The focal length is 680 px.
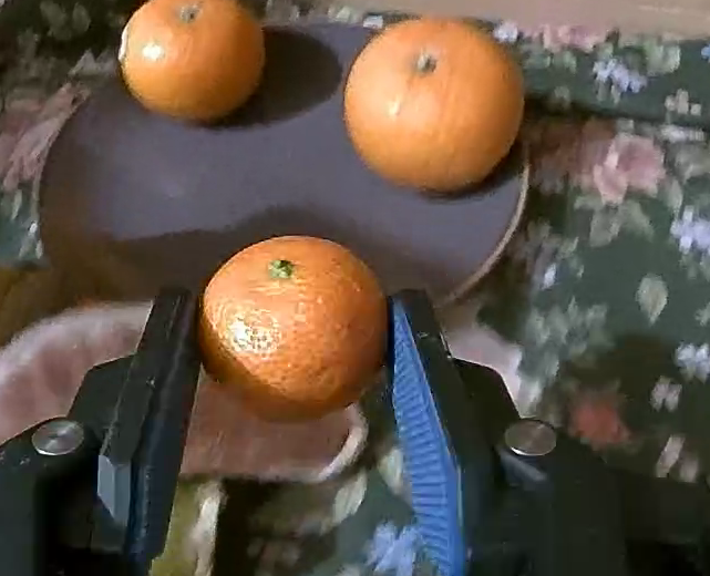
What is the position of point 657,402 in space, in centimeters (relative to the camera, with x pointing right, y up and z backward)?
(9.9, -4.1, -20.9)

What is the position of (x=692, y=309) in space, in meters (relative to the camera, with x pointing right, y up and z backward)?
(0.125, -0.013, -0.233)

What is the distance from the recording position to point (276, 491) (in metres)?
0.193

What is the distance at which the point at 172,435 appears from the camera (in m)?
0.087

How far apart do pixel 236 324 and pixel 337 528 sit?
101 mm

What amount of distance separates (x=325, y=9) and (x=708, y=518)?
1.176ft

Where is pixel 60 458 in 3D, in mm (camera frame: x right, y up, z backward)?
(-33, -21, -73)

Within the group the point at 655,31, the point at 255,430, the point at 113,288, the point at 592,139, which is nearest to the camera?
the point at 255,430

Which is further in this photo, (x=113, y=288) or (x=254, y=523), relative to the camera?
(x=113, y=288)

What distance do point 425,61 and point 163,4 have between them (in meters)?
0.124

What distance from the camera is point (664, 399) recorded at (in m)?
0.210

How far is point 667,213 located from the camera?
0.262 metres

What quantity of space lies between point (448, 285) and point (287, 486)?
0.266 ft

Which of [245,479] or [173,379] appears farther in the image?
[245,479]

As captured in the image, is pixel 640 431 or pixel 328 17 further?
pixel 328 17

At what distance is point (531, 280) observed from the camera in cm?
24.5

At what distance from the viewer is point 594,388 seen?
0.215 meters

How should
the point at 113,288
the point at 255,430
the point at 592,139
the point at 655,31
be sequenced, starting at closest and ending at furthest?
the point at 255,430, the point at 113,288, the point at 592,139, the point at 655,31

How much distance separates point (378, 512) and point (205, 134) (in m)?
0.183

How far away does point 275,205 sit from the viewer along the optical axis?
0.869 feet

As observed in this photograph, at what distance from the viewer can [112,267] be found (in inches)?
9.45

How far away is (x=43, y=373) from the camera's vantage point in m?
0.147

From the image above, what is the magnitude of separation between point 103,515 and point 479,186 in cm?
21.1
